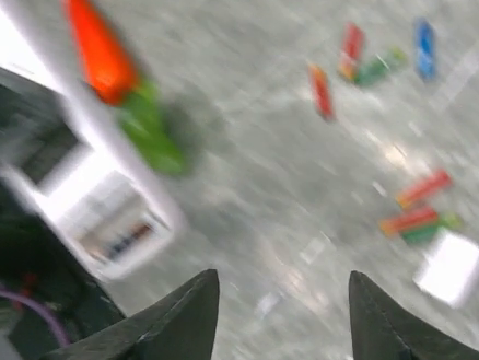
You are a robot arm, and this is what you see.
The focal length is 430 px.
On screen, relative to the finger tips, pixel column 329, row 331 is lower.
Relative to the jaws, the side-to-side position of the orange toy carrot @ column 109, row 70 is 17.6 centimeters left.
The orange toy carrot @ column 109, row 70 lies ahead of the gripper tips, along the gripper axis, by 29.4 centimeters.
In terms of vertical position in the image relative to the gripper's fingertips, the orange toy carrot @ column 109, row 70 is further up.
